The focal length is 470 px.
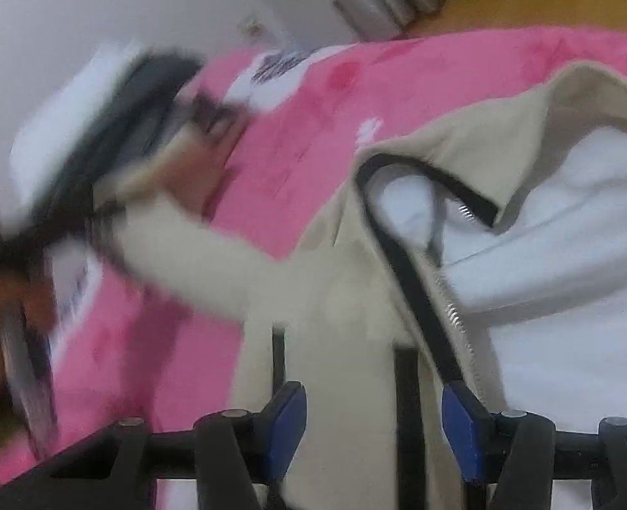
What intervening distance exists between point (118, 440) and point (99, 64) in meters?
0.54

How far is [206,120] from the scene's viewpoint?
0.54 m

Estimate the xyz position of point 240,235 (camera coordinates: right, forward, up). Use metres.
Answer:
(-0.071, 0.461, 0.019)

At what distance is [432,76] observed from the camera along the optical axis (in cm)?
40.5

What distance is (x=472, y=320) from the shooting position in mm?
253

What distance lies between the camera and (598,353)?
7.91 inches

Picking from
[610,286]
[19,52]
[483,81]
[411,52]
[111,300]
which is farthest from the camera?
[19,52]

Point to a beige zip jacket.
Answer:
[342, 288]

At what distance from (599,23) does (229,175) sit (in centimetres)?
101.0

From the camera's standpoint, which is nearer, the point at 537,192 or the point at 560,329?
the point at 560,329

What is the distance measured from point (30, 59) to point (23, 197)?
0.87 metres

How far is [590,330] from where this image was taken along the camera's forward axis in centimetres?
20.9

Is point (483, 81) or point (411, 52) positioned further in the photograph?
point (411, 52)

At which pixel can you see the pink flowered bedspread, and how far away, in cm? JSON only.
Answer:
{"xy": [444, 65], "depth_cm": 40.3}

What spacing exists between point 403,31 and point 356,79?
1069 mm

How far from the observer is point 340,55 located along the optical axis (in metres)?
0.53

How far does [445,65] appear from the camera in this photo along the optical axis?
0.40 meters

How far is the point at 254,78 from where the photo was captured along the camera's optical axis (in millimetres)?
641

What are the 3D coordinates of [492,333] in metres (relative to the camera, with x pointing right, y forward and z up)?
(0.096, 0.242, -0.042)
